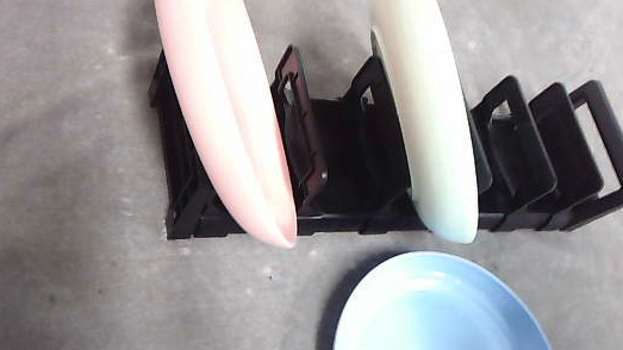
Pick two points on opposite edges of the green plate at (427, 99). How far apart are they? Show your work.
Actual span ≈ 3.9 cm
Opposite edges: (397, 111), (464, 95)
Span in pixels = √((464 − 397)² + (111 − 95)²) = 69 px
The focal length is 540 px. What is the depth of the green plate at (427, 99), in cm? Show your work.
Depth = focal length × actual span / span in pixels = 540 × 3.9 / 69 = 30.5 cm
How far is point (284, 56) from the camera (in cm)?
38.6
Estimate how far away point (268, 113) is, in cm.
36.3
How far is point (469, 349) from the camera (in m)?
0.42
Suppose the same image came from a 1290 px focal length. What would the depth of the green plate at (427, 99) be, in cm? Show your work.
Depth = focal length × actual span / span in pixels = 1290 × 3.9 / 69 = 72.9 cm
